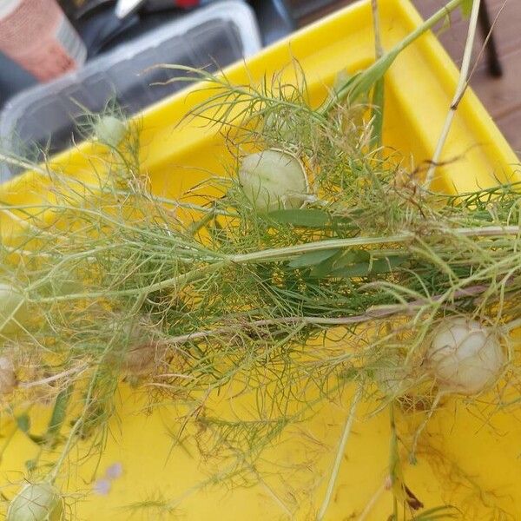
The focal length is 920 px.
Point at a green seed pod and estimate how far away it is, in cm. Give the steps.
Position in the image: (465, 356)
Edges: (438, 326), (491, 384)
Apparent size = sqrt((491 - 438)**2 + (384 - 326)**2) = 79 px
Physical size ~ 2.5 cm
Distance = focal length * physical size / apparent size = 920 * 2.5 / 79 = 29.1 cm
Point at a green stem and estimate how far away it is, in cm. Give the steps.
Position in the image: (340, 453)
Edges: (319, 519), (361, 385)
Apparent size = sqrt((361 - 319)**2 + (519 - 385)**2) = 140 px
Physical size ~ 5.1 cm
Distance = focal length * physical size / apparent size = 920 * 5.1 / 140 = 33.5 cm
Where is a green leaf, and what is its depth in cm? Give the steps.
Position in the image: (368, 266)
Edges: (331, 273), (406, 259)
Apparent size = sqrt((406 - 331)**2 + (273 - 259)**2) = 76 px
Physical size ~ 2.5 cm
Distance = focal length * physical size / apparent size = 920 * 2.5 / 76 = 30.3 cm
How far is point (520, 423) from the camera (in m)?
0.373
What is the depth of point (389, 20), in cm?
40.8
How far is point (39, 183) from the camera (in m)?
0.390
